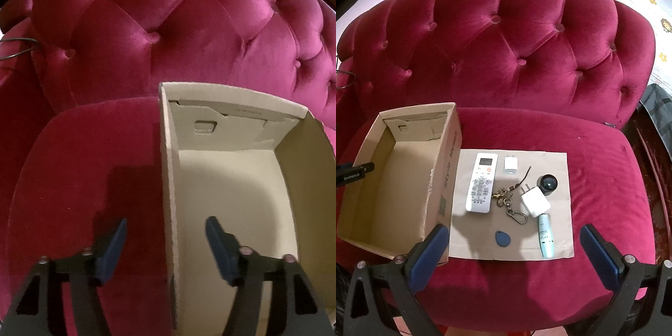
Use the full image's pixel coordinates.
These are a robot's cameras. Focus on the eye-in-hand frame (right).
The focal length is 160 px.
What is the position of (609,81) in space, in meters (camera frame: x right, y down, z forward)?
(0.325, -0.282, 0.366)

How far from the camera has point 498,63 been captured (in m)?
0.373

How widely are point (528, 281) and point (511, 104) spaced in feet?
1.545

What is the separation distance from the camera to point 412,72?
380mm

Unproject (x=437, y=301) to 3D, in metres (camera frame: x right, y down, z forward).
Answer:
(-0.136, 0.252, 0.207)

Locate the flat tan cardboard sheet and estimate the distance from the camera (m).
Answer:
(559, 165), 0.358 m

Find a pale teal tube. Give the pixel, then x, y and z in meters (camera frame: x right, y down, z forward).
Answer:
[545, 236], at (0.077, 0.127, 0.272)

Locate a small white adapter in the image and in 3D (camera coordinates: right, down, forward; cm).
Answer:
(511, 165), at (1.5, -0.5, 33.3)

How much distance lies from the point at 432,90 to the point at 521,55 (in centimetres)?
28.6

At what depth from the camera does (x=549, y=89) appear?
16.68 inches

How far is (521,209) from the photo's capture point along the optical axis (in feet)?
1.032

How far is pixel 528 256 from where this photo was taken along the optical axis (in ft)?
0.875

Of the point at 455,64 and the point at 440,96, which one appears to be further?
the point at 440,96

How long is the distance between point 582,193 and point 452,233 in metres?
0.299

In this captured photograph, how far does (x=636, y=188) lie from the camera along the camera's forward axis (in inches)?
13.91

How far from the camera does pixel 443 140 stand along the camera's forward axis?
0.250 m

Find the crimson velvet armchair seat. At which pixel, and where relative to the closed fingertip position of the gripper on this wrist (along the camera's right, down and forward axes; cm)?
(596,160), offset (23.9, -7.0, 25.7)

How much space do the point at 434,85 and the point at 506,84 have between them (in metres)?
0.224

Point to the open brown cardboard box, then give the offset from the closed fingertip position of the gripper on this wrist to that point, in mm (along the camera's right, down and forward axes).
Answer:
(397,185), offset (-267, -7, 194)

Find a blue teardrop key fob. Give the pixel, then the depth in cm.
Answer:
(502,239), 27.8 cm

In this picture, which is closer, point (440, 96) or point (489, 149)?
point (489, 149)

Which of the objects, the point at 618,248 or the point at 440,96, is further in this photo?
the point at 440,96

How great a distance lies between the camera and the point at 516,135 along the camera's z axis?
1.338ft
